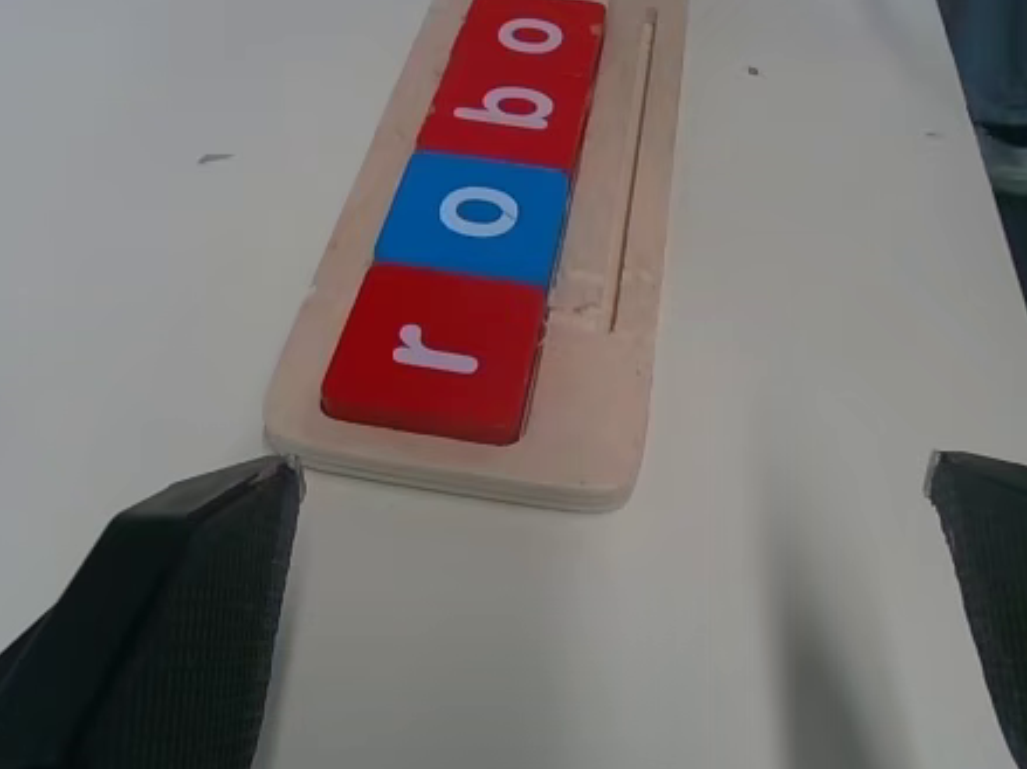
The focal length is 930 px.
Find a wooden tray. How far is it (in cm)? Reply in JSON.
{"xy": [576, 456], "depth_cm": 16.0}
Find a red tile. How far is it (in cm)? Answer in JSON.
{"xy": [436, 356], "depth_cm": 16.3}
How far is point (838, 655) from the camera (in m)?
0.14
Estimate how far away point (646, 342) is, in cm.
17.5
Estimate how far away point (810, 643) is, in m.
0.14
